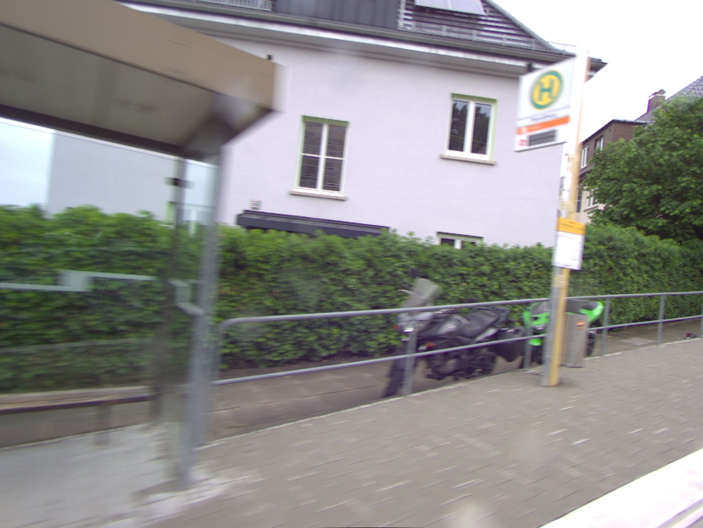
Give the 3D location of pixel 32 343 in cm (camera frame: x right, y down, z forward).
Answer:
(-352, 85, 499)

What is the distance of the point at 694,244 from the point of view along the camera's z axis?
13307mm

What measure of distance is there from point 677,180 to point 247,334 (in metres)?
14.2

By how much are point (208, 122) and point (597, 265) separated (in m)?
9.70

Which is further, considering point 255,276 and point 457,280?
point 457,280

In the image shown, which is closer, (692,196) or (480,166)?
(480,166)

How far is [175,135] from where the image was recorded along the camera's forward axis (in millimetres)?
3478

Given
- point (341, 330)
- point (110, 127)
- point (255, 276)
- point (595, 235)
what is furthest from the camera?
point (595, 235)

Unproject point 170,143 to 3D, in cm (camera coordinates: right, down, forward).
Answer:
(-150, -96, 369)

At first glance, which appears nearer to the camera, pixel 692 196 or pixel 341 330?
pixel 341 330

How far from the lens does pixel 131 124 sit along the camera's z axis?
3.39 m

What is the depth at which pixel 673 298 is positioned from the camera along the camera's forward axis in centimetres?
1246

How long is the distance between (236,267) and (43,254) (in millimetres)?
2113

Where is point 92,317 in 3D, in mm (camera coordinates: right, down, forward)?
(-3027, 602, 5223)

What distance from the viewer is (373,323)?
695 cm

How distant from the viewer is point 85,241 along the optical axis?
5.17m

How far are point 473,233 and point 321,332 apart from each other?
186 inches

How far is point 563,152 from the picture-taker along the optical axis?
15.0 ft

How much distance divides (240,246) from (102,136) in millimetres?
2602

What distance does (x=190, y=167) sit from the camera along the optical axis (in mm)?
3695

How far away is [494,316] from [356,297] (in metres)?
2.24

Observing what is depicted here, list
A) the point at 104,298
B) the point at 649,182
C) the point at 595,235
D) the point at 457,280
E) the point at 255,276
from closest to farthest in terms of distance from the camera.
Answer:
the point at 104,298 < the point at 255,276 < the point at 457,280 < the point at 595,235 < the point at 649,182

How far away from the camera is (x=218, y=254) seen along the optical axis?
596 cm
